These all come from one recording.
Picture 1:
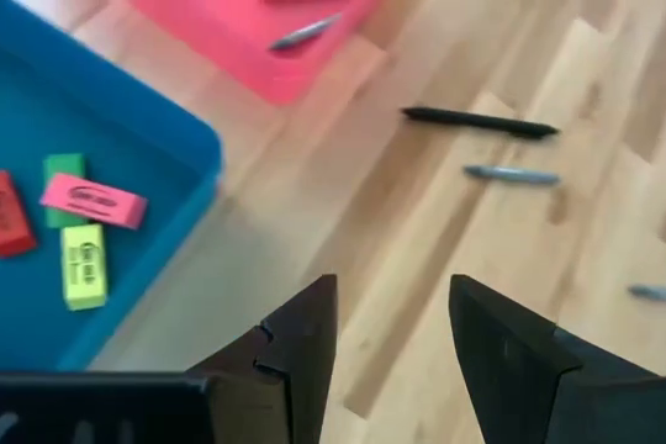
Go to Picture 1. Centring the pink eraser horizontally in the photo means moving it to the right.
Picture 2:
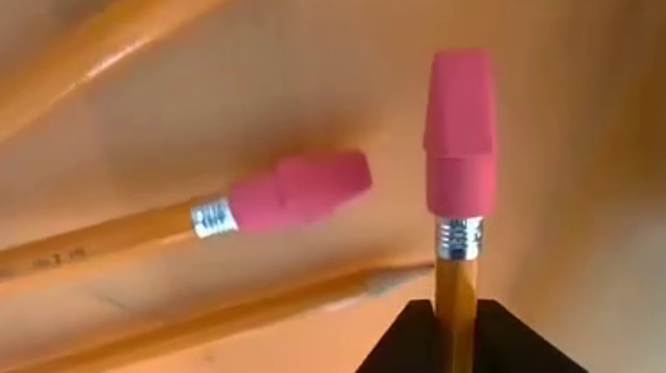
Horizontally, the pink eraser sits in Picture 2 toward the right.
